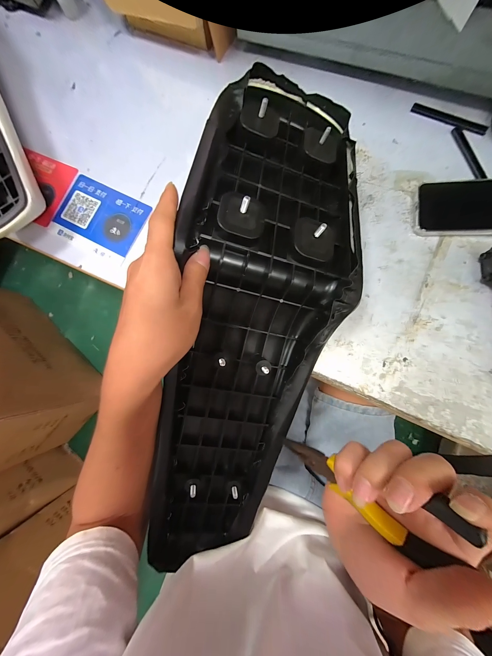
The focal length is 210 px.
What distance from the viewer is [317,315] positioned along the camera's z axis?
0.838ft

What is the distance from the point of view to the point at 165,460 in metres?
0.240

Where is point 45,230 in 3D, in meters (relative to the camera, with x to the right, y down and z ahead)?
(-0.356, -0.173, 0.374)

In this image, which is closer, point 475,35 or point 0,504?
point 475,35

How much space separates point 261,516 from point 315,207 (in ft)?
1.429

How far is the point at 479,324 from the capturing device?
288 millimetres

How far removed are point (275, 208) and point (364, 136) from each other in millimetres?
252

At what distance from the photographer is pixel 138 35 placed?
40.7 cm

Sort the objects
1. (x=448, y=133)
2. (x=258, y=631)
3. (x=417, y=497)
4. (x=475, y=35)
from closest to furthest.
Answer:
(x=417, y=497)
(x=258, y=631)
(x=475, y=35)
(x=448, y=133)

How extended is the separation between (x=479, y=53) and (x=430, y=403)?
458mm

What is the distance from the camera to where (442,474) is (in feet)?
0.469

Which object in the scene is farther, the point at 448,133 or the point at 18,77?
the point at 18,77

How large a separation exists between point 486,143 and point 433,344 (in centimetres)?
31.5

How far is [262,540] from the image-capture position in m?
0.301

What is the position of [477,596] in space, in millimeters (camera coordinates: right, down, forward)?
(128, 149, 117)

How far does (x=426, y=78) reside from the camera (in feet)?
1.019

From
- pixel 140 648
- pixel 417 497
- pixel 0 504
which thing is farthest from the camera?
pixel 0 504

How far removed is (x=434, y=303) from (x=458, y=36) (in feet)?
1.118

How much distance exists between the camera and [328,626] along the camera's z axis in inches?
9.63

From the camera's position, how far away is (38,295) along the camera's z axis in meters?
1.300

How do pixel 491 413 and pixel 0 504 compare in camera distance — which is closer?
pixel 491 413

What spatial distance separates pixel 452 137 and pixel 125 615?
698 millimetres

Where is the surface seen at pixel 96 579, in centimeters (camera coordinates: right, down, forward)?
(-13.6, 22.9, 19.2)
